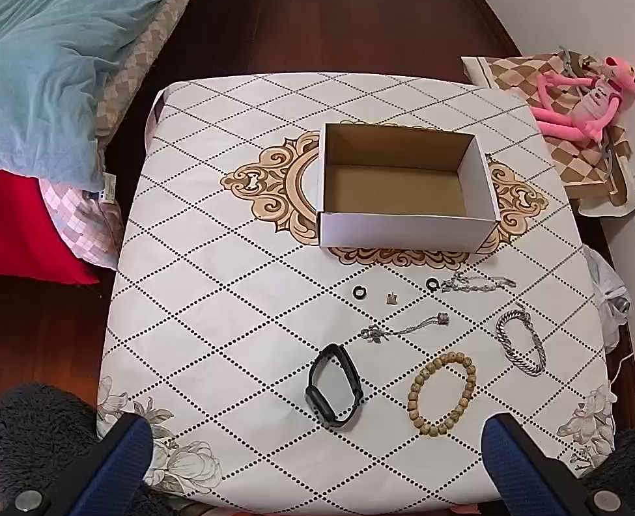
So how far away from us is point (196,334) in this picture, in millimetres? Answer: Roughly 388 mm.
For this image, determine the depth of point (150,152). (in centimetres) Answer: 50.0 cm.
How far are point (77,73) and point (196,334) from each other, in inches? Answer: That's roughly 16.2 in.
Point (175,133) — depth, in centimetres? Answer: Maybe 51.3 cm.
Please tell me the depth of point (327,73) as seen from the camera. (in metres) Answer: Around 0.569 m.
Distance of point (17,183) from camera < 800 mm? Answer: Yes.
